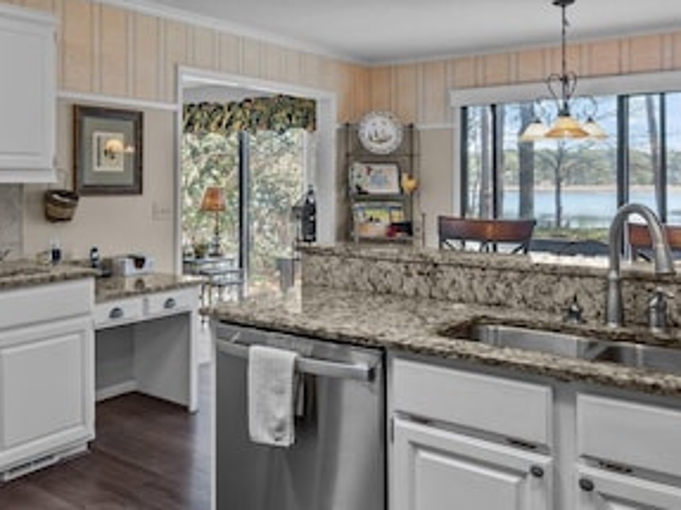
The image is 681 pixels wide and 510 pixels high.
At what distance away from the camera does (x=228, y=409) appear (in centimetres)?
238

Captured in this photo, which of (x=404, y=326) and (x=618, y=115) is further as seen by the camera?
(x=618, y=115)

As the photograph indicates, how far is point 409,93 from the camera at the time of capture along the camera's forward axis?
6.64 meters

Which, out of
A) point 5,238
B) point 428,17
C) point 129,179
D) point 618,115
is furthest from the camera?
point 618,115

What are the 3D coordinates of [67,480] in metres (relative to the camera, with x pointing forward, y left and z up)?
(3.14, 1.23, -1.01)

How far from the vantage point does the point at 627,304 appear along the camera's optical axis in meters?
2.36

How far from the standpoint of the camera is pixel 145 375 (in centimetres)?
435

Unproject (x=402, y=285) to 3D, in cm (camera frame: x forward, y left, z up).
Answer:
(278, -21, -11)

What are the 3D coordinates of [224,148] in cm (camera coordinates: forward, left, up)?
(752, 127, 116)

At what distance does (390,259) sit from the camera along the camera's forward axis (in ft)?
9.13

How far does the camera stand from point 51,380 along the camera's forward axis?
3.14m

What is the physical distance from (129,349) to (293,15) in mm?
2489

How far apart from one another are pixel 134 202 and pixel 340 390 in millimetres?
2600

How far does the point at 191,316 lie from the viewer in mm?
4102

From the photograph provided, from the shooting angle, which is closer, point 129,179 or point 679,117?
point 129,179

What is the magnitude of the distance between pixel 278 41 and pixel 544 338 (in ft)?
12.6

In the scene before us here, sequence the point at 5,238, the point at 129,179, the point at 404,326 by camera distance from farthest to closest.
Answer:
the point at 129,179, the point at 5,238, the point at 404,326

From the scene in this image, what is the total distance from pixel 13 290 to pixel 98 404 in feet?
4.64

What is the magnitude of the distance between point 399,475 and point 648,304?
35.6 inches

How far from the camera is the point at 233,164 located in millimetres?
7520

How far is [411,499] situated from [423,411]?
0.25 metres

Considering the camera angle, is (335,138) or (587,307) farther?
(335,138)

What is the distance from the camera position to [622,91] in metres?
5.83
